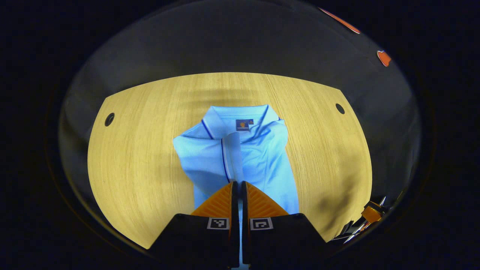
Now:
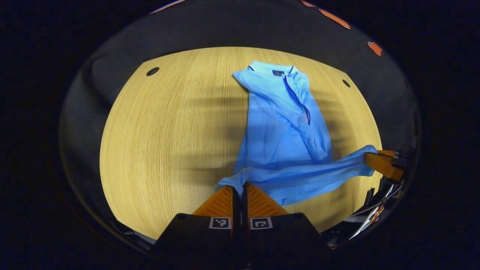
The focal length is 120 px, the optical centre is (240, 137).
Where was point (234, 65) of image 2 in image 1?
[185, 111]
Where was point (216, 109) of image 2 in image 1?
[163, 188]
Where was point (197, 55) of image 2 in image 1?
[151, 92]
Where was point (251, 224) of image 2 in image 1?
on the gripper
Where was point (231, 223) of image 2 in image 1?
on the gripper
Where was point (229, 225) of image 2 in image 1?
on the gripper
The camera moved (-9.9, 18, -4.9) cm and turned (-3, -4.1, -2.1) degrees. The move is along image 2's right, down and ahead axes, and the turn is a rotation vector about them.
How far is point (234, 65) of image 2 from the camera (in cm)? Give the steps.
Same point in image 1: (185, 111)
Lens distortion: too large to triangulate
Estimated depth: about 33.5 cm
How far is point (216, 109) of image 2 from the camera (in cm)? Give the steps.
Same point in image 1: (163, 188)
Lens distortion: too large to triangulate
Estimated depth: about 26.4 cm
